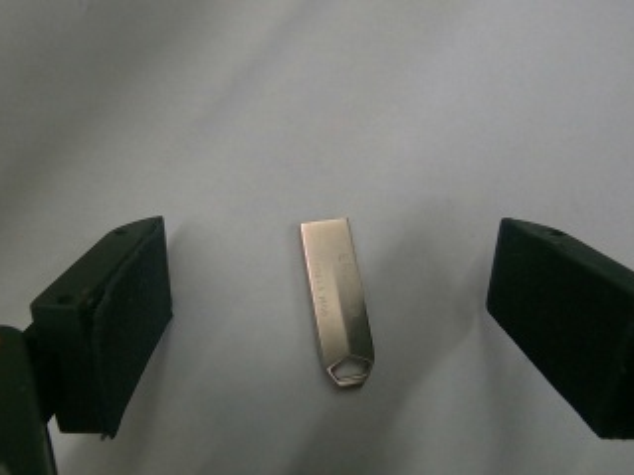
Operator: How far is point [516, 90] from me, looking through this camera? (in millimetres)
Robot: 130 millimetres
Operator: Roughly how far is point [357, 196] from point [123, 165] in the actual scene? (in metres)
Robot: 0.061 metres
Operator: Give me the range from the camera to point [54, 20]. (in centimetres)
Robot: 11.4 centimetres
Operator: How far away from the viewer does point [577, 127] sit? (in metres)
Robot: 0.129 metres
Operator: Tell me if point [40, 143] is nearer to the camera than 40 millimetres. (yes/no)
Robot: No
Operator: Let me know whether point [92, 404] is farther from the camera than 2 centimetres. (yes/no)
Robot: Yes
